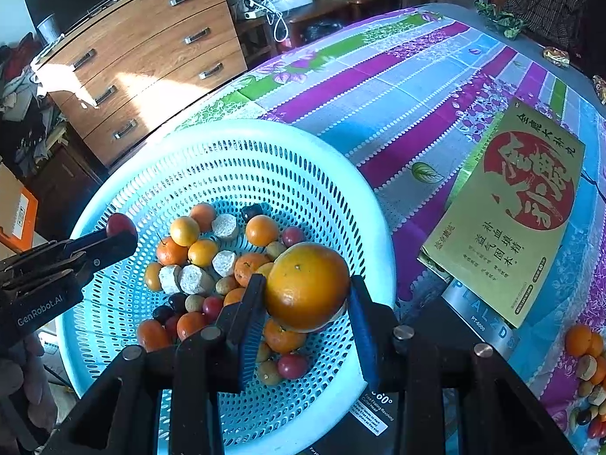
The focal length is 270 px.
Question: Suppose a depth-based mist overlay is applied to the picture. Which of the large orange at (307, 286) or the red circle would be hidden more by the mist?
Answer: the red circle

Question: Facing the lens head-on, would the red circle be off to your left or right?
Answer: left

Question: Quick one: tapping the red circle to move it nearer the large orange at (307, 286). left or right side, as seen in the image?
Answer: right

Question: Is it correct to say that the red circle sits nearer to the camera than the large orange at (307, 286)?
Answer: no

